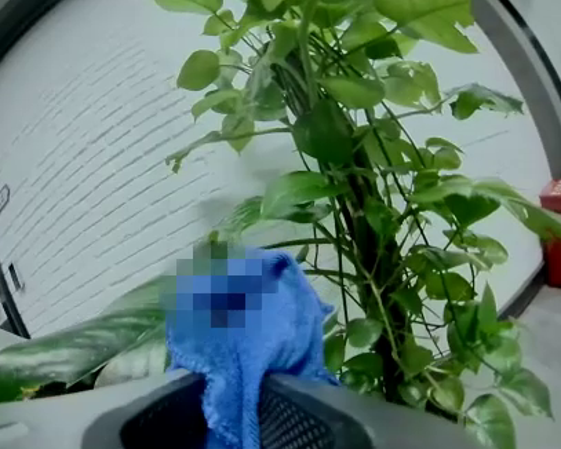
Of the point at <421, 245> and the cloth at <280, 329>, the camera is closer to the cloth at <280, 329>.
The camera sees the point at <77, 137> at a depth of 62.8 cm.
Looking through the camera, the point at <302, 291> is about 10.7 cm away.
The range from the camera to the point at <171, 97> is 69.0 cm.
